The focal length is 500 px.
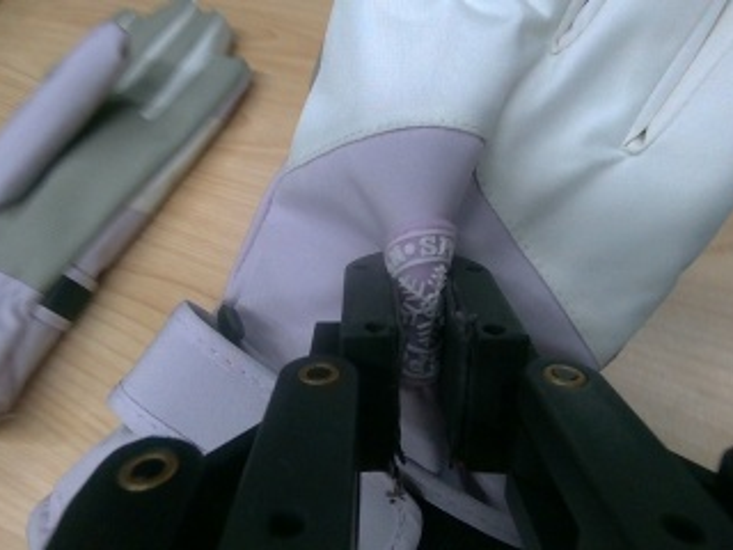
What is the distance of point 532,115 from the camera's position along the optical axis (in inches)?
4.05

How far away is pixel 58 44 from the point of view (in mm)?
327

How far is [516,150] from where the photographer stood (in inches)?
4.19

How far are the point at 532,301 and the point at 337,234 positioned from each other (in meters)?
0.049

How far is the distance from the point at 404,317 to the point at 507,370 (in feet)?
0.084

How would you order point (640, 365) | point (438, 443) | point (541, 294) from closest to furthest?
point (438, 443)
point (541, 294)
point (640, 365)

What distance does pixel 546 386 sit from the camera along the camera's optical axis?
0.069 m

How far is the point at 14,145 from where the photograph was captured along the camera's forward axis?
225mm

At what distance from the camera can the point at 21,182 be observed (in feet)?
0.743

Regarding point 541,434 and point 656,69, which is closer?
point 541,434

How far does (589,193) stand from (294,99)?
20.0 centimetres

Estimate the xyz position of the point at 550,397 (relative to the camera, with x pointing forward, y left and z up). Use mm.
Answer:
(67, -25, -16)

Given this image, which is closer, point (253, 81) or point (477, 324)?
point (477, 324)

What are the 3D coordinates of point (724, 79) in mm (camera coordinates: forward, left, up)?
(96, -69, 38)

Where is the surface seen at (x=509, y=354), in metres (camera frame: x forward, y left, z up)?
(0.075, -0.022, -0.012)

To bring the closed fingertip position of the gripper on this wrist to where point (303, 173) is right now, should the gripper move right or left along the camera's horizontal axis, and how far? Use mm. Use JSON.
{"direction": "left", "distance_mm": 22}

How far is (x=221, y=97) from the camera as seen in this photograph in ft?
0.835

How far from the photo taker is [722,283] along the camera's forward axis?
0.189m

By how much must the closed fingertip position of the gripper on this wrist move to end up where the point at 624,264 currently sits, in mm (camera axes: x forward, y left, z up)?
(1, -50, 9)

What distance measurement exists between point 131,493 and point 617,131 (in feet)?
0.349

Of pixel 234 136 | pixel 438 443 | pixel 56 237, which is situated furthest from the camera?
pixel 234 136

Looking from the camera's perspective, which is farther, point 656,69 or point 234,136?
point 234,136

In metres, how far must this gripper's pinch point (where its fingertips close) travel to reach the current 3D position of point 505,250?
0.027

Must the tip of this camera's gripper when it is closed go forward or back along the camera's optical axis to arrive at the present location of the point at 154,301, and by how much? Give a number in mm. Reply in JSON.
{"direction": "forward", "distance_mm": 116}

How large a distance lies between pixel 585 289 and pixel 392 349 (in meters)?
0.065

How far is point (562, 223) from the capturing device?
111 millimetres
